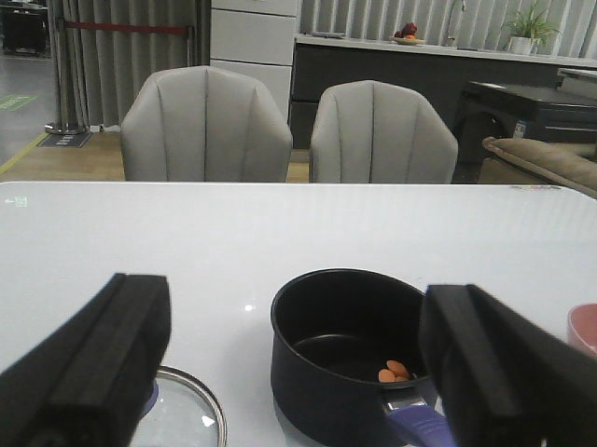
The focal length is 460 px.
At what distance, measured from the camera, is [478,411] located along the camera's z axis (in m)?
0.078

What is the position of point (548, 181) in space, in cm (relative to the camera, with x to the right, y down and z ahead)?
(89.1, -7.8, 165.2)

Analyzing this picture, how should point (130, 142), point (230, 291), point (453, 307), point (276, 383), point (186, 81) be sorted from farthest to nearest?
point (186, 81)
point (130, 142)
point (230, 291)
point (276, 383)
point (453, 307)

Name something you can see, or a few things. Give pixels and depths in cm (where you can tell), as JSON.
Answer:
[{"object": "pot", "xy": [326, 373], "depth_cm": 35.2}, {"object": "glass lid", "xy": [187, 413]}, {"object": "ham", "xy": [394, 372], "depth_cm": 47.2}]

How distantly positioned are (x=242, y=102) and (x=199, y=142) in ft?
0.586

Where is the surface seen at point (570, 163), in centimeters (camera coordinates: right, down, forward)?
(94.6, -13.8, 161.0)

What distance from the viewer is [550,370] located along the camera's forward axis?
0.073 meters

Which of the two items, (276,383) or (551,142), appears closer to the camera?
(276,383)

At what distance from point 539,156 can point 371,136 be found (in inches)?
27.35

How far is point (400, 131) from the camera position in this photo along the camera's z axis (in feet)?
4.801

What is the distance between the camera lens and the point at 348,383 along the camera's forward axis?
34.6cm

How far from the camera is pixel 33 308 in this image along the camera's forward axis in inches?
20.74

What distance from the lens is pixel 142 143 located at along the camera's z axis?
1.252 m

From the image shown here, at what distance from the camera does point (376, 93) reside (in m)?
1.475

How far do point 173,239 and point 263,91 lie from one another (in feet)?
2.596

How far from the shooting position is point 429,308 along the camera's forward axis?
4.04 inches

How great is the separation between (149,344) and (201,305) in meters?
0.484

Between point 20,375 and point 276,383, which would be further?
point 276,383
